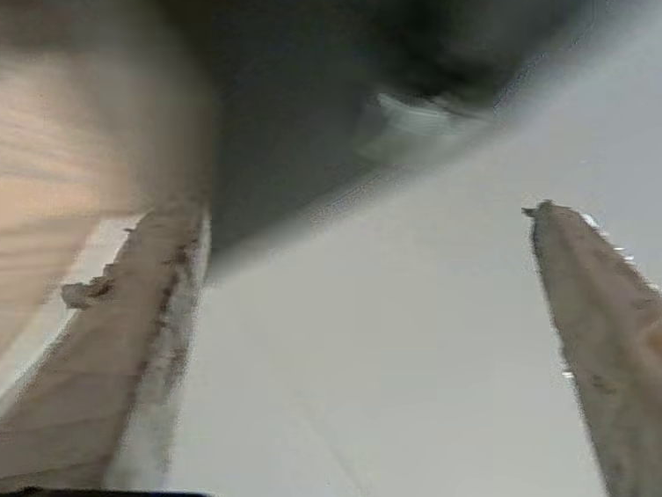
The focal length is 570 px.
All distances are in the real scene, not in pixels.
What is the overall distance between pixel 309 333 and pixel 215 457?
0.13 m

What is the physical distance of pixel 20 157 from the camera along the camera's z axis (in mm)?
321

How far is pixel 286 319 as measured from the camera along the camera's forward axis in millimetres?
454

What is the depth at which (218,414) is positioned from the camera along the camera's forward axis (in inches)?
17.86

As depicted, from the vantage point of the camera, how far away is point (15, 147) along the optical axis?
313 mm

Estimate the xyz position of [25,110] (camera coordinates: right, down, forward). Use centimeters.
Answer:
(-16.3, -7.3, 29.9)

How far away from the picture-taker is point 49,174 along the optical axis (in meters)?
0.34

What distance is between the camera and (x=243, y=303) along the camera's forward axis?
18.10 inches

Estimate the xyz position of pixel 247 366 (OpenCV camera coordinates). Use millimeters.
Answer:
(-68, 96, 454)

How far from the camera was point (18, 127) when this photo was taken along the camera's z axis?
0.30m

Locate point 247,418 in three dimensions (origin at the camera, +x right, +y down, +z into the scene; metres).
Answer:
(-0.068, 0.138, 0.454)

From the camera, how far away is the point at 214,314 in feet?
1.53

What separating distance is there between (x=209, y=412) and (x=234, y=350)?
0.05 meters

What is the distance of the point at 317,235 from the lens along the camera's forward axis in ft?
1.52
